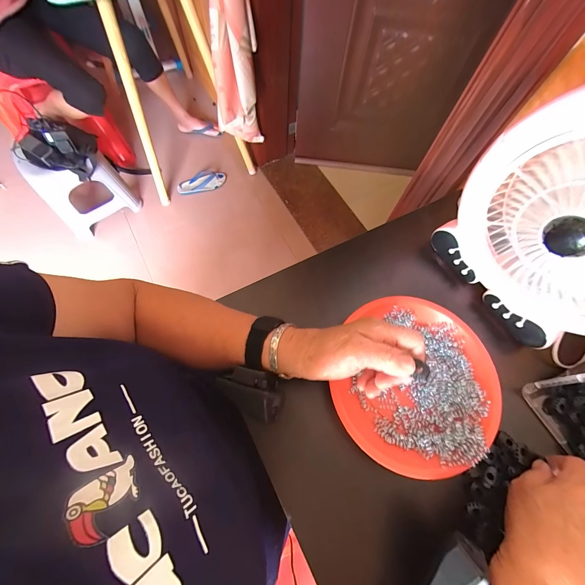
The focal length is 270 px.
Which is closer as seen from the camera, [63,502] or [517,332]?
[63,502]

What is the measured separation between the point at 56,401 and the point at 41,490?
0.048 m

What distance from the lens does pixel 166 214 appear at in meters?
1.376

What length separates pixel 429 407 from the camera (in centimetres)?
32.0

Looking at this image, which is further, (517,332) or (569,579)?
(517,332)

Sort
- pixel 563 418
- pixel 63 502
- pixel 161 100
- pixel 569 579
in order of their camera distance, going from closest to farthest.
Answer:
pixel 63 502
pixel 569 579
pixel 563 418
pixel 161 100

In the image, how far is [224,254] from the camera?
150.9 centimetres

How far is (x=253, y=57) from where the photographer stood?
36.46 inches

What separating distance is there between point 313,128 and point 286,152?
0.184m

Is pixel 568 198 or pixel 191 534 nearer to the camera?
pixel 191 534

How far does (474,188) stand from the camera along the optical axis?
1.099 feet

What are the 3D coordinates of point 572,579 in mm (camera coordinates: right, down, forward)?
(215, 221, 209)

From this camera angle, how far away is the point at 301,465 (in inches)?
13.85

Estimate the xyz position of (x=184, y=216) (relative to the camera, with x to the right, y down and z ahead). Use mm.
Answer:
(-552, -391, 1392)

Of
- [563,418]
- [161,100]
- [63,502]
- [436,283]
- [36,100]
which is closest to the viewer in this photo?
[63,502]

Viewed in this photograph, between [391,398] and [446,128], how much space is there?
444 mm

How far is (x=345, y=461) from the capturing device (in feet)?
1.132

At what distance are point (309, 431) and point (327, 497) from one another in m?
0.075

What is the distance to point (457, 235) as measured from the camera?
1.225 ft

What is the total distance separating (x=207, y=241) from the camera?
1480 millimetres

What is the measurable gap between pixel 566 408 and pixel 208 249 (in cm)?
146.7

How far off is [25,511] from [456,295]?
48.2 centimetres

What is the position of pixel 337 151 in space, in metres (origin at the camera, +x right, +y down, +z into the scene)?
(0.247, -0.776, 1.494)
